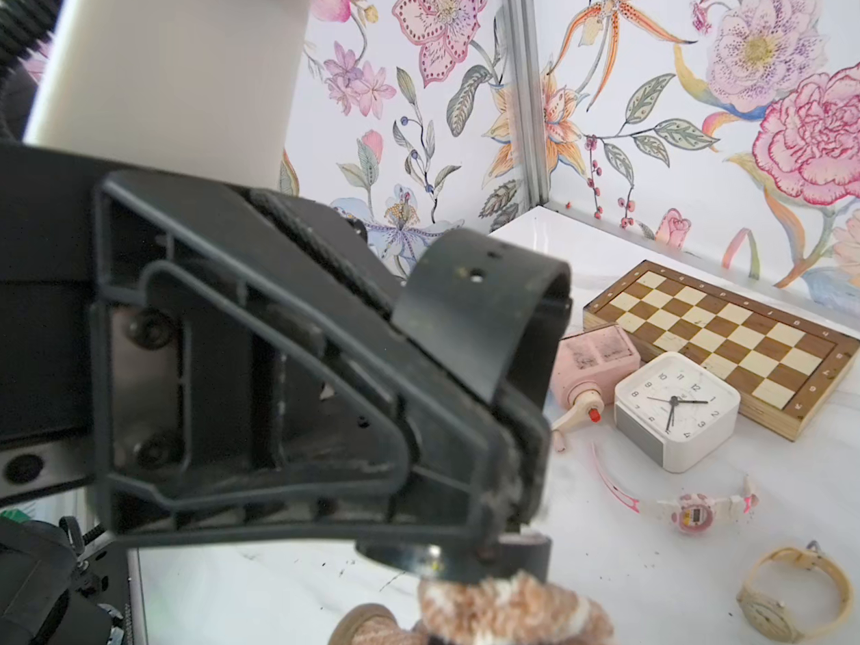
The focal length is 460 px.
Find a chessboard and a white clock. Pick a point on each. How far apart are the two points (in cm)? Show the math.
Chessboard: at (777, 356), depth: about 44.5 cm
White clock: at (676, 407), depth: about 41.9 cm
Offset across the image: about 11.8 cm
Depth offset = 44.5 - 41.9 = 2.6 cm
Distance = sqrt(offset across the image^2 + depth offset^2) = sqrt(11.8^2 + 2.6^2) = 12.1 cm
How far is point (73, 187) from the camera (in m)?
0.070
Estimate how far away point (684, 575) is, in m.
0.351
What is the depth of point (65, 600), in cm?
35.5
